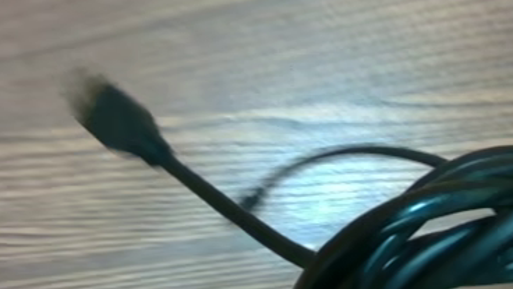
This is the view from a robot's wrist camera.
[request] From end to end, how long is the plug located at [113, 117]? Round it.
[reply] about 3 inches
